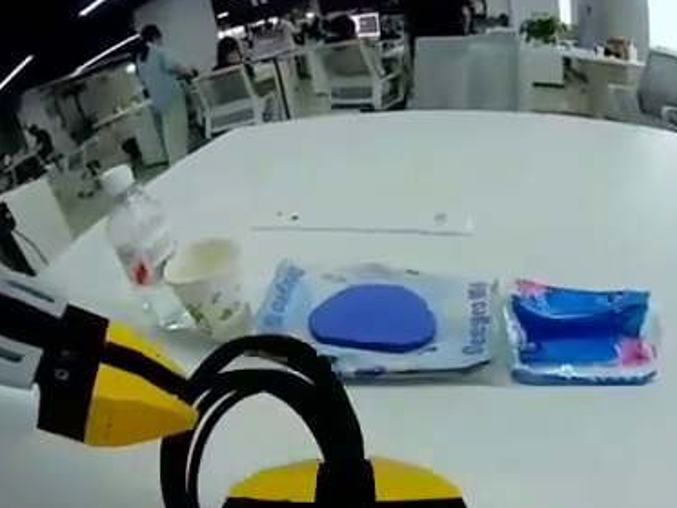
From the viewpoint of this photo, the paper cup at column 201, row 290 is 307 mm away.
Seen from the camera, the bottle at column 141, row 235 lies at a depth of 317 mm.
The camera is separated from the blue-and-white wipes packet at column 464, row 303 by 313 mm.
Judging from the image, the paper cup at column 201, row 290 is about 89 mm long.
